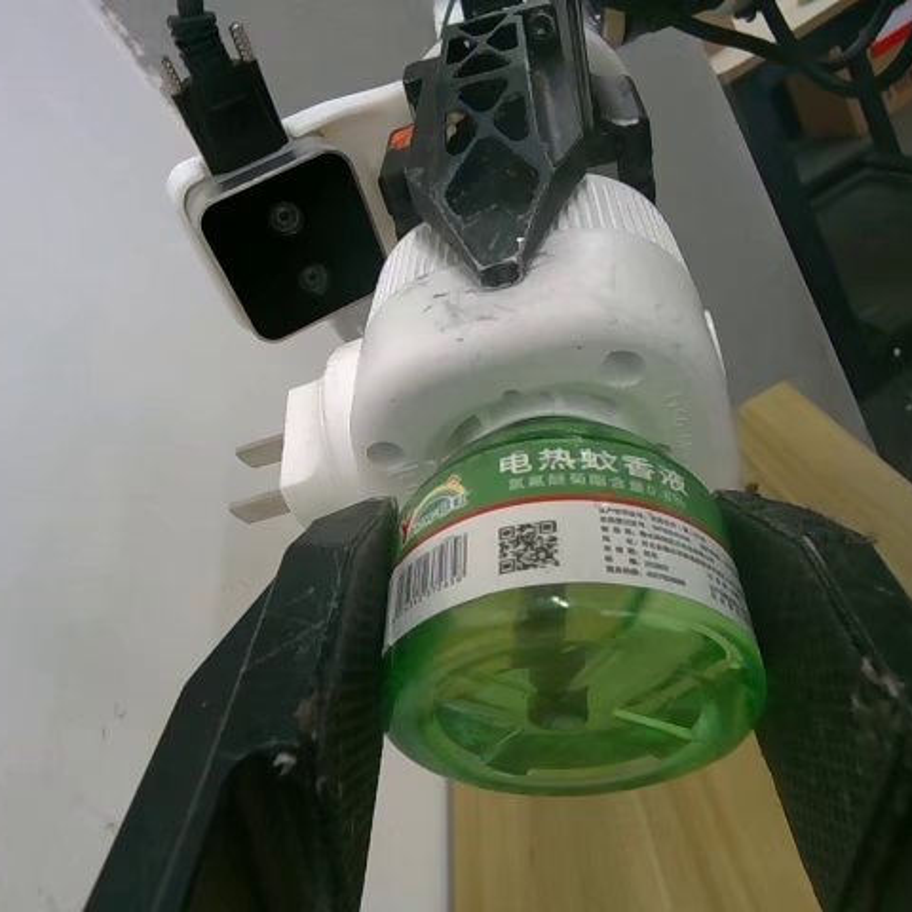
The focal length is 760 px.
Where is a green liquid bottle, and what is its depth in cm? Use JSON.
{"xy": [559, 626], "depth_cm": 6.9}
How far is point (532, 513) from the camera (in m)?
0.07
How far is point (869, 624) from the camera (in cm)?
6.5
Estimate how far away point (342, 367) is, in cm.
12.3
